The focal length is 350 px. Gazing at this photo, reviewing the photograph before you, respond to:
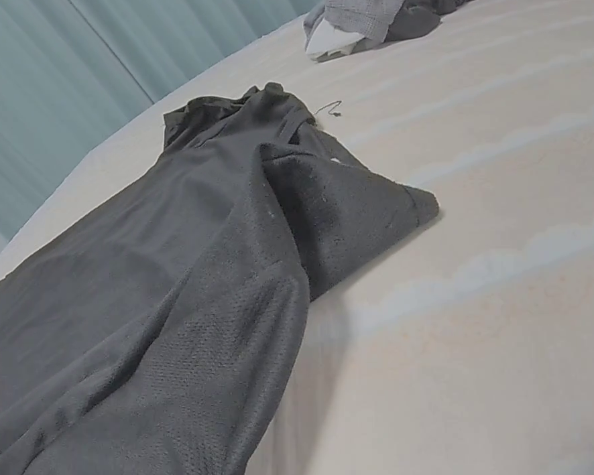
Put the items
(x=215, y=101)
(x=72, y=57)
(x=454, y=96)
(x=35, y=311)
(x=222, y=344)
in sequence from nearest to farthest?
(x=222, y=344), (x=454, y=96), (x=35, y=311), (x=215, y=101), (x=72, y=57)

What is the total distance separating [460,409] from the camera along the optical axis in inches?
3.64

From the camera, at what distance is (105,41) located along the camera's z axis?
146.9cm

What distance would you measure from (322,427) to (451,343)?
51 millimetres

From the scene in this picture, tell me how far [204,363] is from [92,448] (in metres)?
0.071

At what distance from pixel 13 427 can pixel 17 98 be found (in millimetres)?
2216

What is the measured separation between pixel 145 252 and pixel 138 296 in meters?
0.053

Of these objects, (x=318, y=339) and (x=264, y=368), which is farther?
(x=318, y=339)

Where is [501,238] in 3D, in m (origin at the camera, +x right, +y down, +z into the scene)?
(0.080, -0.002, 0.133)

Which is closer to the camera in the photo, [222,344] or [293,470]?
[293,470]

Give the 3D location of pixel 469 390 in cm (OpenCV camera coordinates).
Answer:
(5.4, 4.3, 9.6)

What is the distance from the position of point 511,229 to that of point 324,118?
0.654 ft

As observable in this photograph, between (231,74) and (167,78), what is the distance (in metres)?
1.007

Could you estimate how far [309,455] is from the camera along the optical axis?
9.8 centimetres

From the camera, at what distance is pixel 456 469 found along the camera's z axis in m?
0.080

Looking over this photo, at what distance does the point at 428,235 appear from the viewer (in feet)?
0.496

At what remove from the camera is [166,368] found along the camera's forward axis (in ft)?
0.409

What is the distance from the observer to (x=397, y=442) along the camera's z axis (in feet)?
0.302

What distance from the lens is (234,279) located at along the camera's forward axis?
0.134 metres

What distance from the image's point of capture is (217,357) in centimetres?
11.8

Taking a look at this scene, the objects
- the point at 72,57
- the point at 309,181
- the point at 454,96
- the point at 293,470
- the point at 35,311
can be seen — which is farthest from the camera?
the point at 72,57

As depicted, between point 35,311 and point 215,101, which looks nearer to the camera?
point 35,311

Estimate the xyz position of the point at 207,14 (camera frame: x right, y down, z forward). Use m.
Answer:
(-0.347, -1.017, 1.442)
